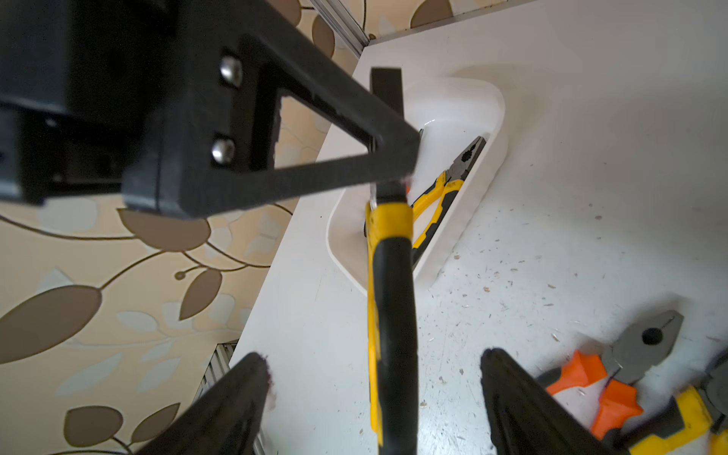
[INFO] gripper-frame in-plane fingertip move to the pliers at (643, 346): right: 18.8 cm / down: 6.2 cm
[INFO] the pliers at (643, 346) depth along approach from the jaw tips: 6.0 cm
